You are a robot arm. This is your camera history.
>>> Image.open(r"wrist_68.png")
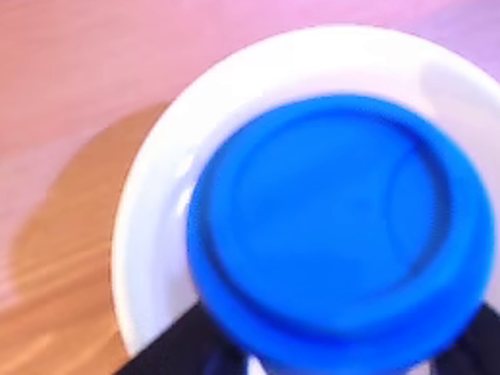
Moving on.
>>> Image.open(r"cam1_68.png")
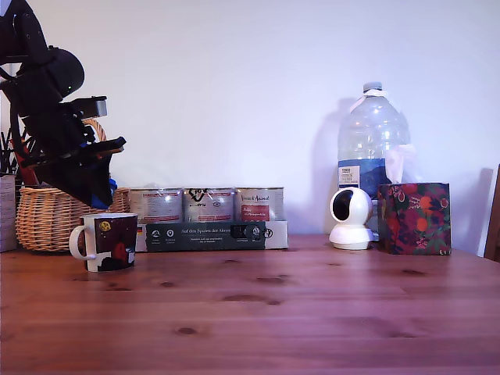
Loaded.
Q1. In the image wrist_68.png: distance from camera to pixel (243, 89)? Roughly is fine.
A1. 6 in.

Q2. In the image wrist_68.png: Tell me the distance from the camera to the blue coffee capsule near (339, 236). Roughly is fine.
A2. 4 in.

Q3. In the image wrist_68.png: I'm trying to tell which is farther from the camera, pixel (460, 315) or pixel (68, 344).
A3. Pixel (68, 344).

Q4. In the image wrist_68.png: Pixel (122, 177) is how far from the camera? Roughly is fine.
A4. 9 in.

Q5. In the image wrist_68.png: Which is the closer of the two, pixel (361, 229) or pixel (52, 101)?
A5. Pixel (361, 229).

